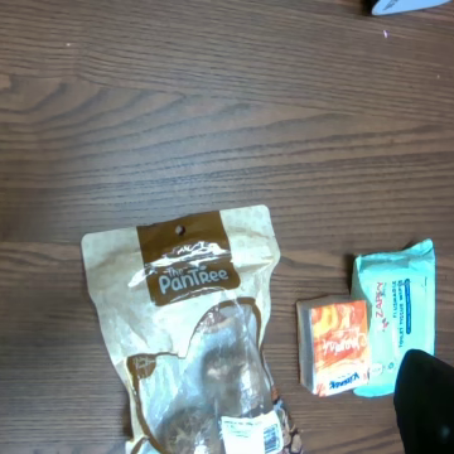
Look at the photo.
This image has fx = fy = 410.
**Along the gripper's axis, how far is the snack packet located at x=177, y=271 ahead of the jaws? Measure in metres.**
0.191

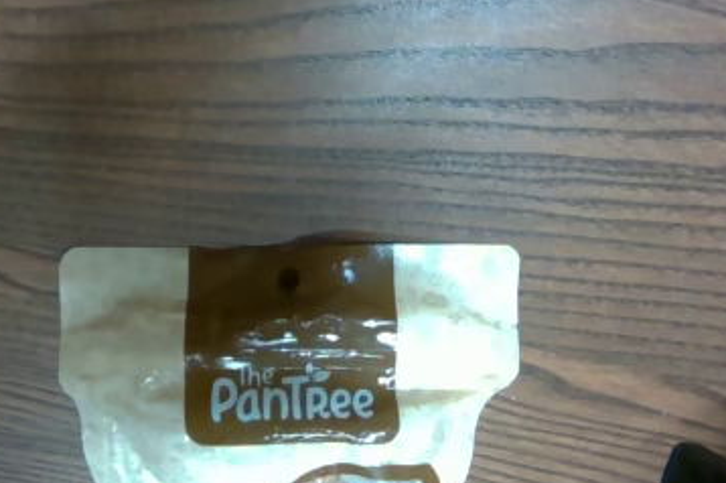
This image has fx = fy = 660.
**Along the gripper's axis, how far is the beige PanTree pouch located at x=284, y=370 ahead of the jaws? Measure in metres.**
0.105

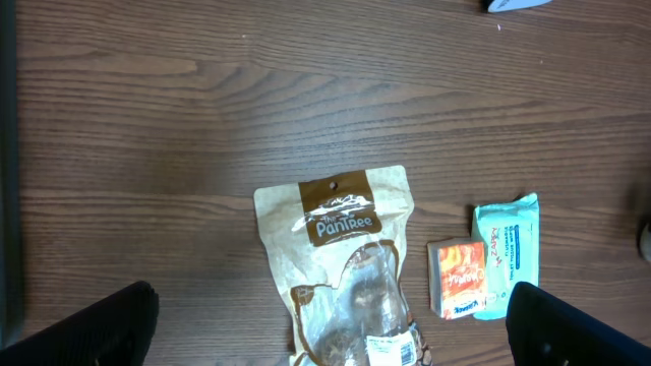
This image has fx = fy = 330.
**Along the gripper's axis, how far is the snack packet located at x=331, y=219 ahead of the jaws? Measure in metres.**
0.192

